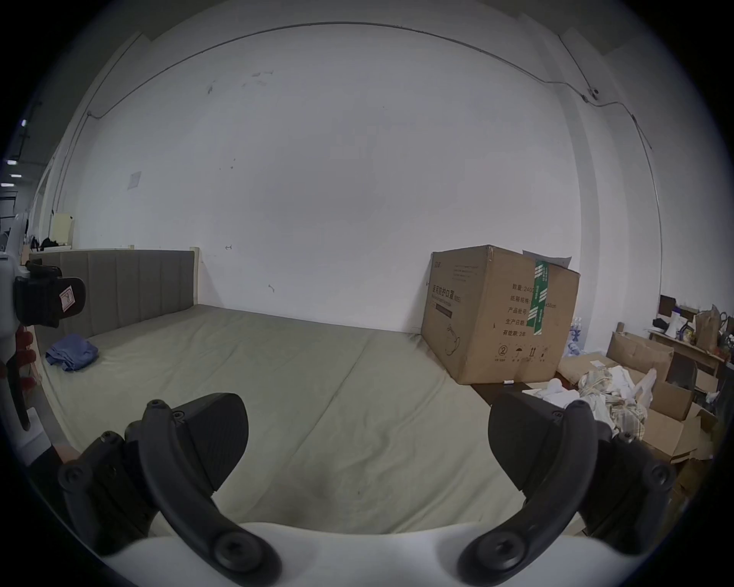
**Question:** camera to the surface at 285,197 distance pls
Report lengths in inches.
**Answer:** 45.9 in.

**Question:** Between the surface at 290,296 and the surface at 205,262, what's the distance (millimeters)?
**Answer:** 670 mm.

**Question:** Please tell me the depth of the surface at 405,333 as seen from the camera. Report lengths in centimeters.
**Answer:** 126.5 cm.

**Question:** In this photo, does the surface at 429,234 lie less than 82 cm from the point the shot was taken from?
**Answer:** No.

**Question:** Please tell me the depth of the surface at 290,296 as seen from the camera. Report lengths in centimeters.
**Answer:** 124.5 cm.

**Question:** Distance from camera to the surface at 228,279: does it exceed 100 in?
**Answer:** No.

